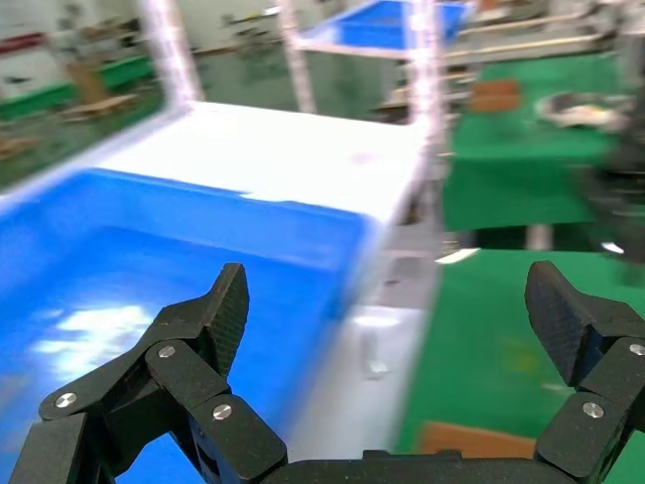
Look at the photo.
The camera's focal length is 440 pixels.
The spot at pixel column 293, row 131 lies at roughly 0.74 metres from the camera.
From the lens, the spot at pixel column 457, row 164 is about 1.32 metres away.
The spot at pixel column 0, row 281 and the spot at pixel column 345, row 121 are 0.52 metres apart.
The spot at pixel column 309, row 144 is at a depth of 0.71 metres.
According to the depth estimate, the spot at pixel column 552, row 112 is 1.36 metres from the camera.
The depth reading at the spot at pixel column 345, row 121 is 0.74 metres.
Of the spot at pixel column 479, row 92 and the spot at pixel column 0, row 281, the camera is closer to the spot at pixel column 0, row 281.
